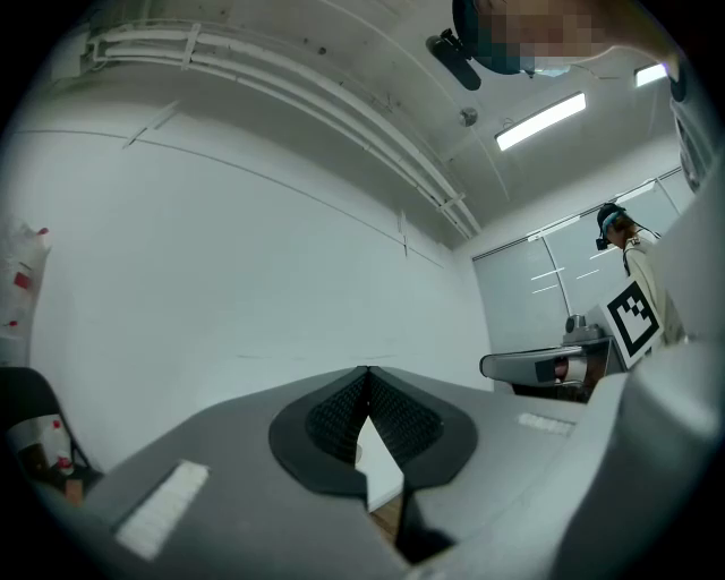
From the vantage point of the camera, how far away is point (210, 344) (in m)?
0.552

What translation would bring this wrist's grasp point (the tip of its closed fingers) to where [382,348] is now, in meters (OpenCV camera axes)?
(0.119, 0.365, 1.025)

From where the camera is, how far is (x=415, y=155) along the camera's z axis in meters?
1.253

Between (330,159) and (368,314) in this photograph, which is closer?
(368,314)

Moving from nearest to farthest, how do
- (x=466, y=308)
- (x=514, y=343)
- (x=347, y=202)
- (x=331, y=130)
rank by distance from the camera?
(x=347, y=202)
(x=331, y=130)
(x=514, y=343)
(x=466, y=308)

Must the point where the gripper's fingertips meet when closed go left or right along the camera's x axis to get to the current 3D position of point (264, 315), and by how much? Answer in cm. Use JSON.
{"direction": "left", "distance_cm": 47.9}

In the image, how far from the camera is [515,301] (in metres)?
1.741

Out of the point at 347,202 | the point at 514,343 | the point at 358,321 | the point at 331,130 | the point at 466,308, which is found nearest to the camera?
the point at 358,321

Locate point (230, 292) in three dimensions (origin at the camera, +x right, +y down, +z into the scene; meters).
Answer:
(-0.605, 0.023, 0.662)

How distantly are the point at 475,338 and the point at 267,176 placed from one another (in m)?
2.771

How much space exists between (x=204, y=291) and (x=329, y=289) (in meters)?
0.641

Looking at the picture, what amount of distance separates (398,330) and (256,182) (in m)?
1.407

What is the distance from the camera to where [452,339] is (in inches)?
71.60

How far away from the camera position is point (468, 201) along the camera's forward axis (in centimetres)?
228.8

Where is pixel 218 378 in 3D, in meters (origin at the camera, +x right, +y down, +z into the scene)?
(-0.606, 0.380, 0.532)

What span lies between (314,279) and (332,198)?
2.269 feet

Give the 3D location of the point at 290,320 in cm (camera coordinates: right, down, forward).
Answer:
(-36.9, 16.3, 81.4)

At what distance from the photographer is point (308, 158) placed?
46.61 inches

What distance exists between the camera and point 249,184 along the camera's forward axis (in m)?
0.821

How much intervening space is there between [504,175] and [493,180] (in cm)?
23.9

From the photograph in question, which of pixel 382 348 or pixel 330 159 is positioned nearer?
pixel 382 348

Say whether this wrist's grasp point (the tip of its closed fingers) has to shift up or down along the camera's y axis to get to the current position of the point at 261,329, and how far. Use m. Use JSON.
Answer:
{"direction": "down", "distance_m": 0.138}

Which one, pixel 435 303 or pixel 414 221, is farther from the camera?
pixel 414 221

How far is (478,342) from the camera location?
1.968 meters

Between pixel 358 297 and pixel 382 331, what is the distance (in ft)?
0.978

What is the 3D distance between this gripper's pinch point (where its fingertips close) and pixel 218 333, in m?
0.801

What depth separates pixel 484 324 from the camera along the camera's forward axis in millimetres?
1971
